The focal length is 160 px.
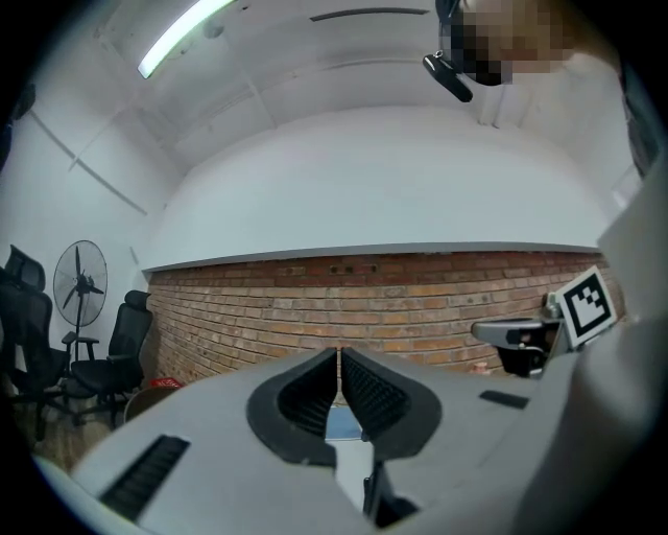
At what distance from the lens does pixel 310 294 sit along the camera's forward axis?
75.4 centimetres

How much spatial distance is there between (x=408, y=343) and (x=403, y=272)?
12.40 inches

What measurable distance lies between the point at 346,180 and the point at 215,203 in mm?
1058

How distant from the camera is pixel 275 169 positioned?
98.5 centimetres

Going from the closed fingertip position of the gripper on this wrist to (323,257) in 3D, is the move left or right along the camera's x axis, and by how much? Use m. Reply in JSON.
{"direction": "left", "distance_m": 0.076}

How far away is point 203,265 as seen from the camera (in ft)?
3.30

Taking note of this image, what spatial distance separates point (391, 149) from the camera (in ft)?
2.69

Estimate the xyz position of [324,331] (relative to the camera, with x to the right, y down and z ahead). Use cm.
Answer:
(-5.4, 28.8, 67.6)

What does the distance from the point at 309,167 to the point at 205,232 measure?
2.847 feet

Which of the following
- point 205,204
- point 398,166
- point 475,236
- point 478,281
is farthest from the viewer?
point 205,204

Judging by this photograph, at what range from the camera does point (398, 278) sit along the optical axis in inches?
27.22

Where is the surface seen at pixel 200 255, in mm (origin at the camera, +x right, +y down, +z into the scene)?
(-894, -83, 850)

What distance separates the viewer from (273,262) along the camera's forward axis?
0.86m

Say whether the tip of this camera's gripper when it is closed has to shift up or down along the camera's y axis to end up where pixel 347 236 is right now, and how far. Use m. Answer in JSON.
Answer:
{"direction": "up", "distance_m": 0.188}

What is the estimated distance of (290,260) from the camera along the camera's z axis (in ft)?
2.77

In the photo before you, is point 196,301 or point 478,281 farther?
point 196,301

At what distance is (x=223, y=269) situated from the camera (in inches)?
37.07

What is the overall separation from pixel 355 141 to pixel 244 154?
114.2 centimetres

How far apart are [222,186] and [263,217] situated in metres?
0.77

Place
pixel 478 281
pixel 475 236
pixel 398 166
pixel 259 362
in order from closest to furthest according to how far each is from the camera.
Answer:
pixel 475 236 < pixel 478 281 < pixel 259 362 < pixel 398 166

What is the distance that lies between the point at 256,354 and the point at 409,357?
0.73 m

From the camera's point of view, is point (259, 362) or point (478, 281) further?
point (259, 362)

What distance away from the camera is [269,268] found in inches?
33.74

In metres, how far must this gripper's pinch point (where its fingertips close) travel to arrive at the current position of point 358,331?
0.59

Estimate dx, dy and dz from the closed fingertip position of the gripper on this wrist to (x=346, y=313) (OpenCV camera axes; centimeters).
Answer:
(3.6, 15.3, 57.6)

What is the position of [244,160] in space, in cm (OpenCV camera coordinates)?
(-86.3, -101.9, 119.1)

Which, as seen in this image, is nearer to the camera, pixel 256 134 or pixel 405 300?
pixel 405 300
